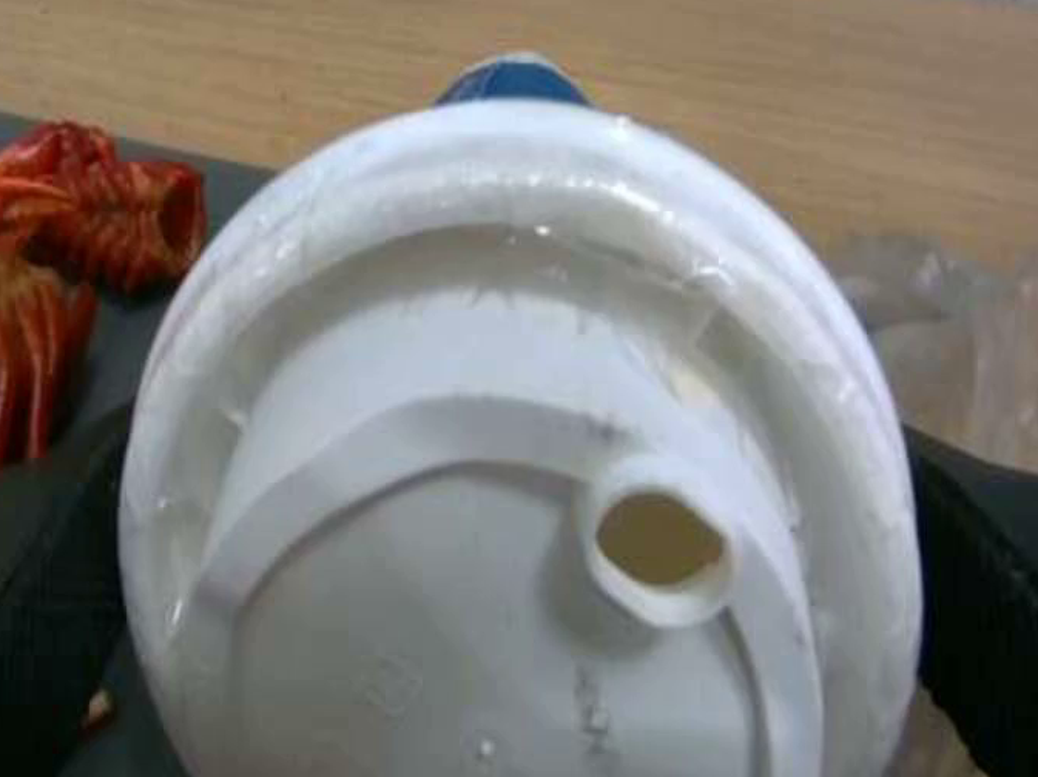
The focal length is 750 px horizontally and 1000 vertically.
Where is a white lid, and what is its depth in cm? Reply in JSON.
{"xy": [451, 373], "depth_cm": 6.4}
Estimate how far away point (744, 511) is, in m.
0.06
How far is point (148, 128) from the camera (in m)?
0.26
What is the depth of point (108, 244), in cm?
18.3
